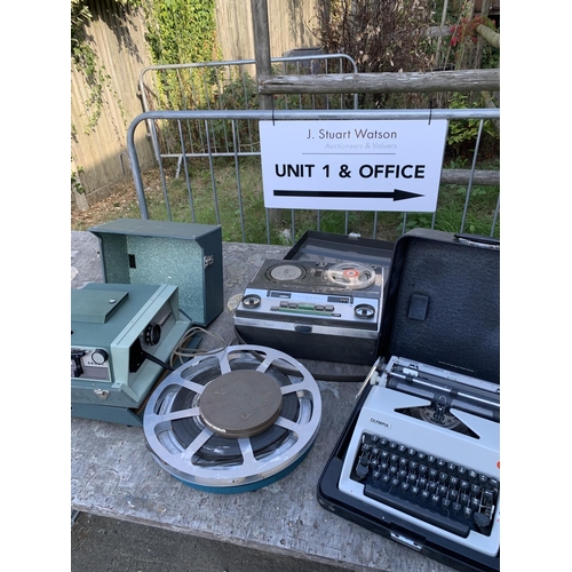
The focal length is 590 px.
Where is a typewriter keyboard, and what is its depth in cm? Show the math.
Location: (426, 486)
Opposite edges: (356, 458), (493, 515)
Size in pixels = sqrt((493 - 356)^2 + (515 - 458)^2) = 148 px
True size: about 26.7 cm
Distance = focal length * true size / size in pixels = 590 * 26.7 / 148 = 106.4 cm
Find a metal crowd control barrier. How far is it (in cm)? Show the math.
Location: (288, 116)
Opposite edges: (130, 160), (498, 174)
Size in pixels = sqrt((498 - 130)^2 + (174 - 160)^2) = 368 px
True size: about 108.5 cm
Distance = focal length * true size / size in pixels = 590 * 108.5 / 368 = 174.0 cm
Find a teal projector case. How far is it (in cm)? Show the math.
Location: (167, 261)
Opposite edges: (90, 228), (222, 285)
Size in pixels = sqrt((222 - 90)^2 + (285 - 228)^2) = 144 px
True size: about 36.2 cm
Distance = focal length * true size / size in pixels = 590 * 36.2 / 144 = 148.3 cm
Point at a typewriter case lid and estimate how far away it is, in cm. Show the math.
Location: (444, 302)
Opposite edges: (431, 230), (457, 372)
Size in pixels = sqrt((457 - 431)^2 + (372 - 230)^2) = 144 px
True size: about 30.2 cm
Distance = focal length * true size / size in pixels = 590 * 30.2 / 144 = 123.7 cm
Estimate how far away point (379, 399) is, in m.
1.148
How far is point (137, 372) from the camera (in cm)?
122.6
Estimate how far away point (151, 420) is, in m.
1.167
